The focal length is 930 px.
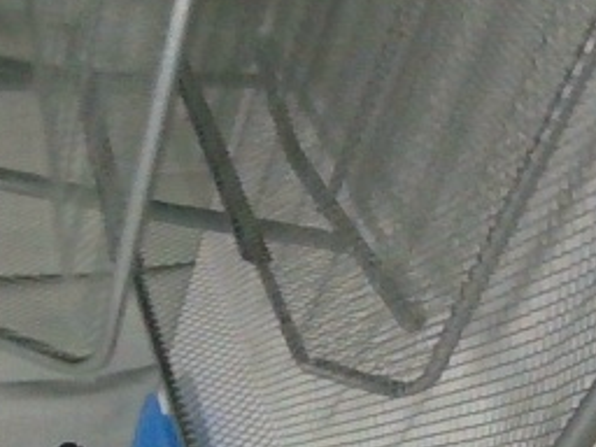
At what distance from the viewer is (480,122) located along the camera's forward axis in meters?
0.385

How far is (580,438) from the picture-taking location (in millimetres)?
184

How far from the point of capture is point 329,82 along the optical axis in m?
0.511

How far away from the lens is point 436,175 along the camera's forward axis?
413 mm

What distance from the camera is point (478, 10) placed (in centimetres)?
38.8

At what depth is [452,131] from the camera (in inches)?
15.86

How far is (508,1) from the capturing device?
370mm

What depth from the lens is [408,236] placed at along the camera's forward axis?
43.3 cm
